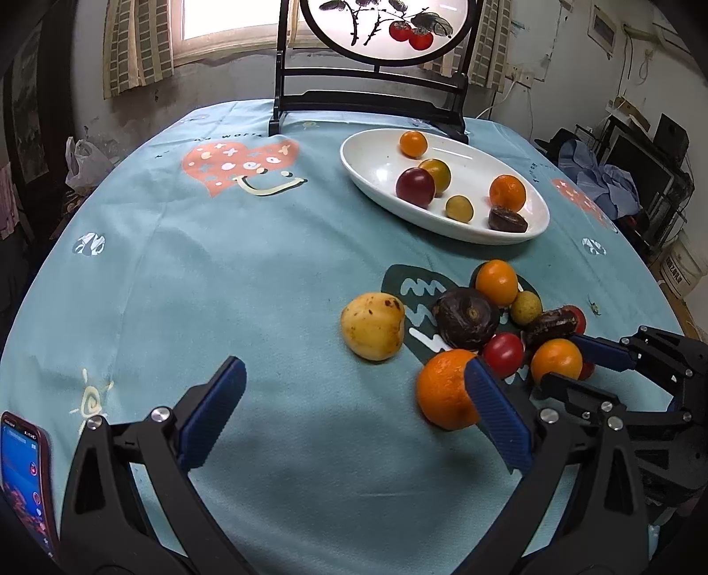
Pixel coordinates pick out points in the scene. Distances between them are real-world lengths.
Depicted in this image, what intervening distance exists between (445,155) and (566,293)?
0.858ft

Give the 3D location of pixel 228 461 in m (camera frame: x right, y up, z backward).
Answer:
(-0.064, -0.092, -0.104)

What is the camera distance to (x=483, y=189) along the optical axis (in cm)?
31.2

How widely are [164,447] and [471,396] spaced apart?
0.369 ft

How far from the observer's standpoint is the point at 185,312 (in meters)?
0.155

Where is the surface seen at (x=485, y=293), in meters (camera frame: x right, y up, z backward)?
(0.094, -0.009, -0.179)

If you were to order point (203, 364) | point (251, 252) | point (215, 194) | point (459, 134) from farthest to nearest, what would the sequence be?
point (459, 134), point (215, 194), point (251, 252), point (203, 364)

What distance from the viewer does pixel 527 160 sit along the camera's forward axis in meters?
0.435

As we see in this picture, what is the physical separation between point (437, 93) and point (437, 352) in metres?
1.150

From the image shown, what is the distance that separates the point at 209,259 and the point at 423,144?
0.300m

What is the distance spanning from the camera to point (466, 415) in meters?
0.114

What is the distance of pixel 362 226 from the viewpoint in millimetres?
230

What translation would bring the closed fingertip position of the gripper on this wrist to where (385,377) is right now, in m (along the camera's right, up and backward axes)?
(0.018, -0.021, -0.018)

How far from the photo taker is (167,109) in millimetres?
768

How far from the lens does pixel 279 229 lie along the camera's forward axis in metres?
0.219

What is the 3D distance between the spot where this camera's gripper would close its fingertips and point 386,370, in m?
0.033

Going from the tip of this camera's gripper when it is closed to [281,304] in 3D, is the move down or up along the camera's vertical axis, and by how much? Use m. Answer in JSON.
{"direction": "up", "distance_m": 0.019}

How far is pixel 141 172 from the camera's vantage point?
0.250 m

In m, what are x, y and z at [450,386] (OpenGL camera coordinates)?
(0.047, -0.051, -0.118)

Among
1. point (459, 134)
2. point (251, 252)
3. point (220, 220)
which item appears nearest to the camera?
point (251, 252)

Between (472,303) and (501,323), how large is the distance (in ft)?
0.142

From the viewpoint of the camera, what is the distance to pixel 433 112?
443mm

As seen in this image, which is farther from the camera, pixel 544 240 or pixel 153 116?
pixel 153 116

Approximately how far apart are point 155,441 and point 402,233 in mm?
220

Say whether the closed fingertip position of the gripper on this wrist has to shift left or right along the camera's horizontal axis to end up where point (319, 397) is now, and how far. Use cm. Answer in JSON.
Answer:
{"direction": "left", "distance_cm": 1.8}

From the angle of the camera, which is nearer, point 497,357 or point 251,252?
point 497,357

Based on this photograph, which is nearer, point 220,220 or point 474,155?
point 220,220
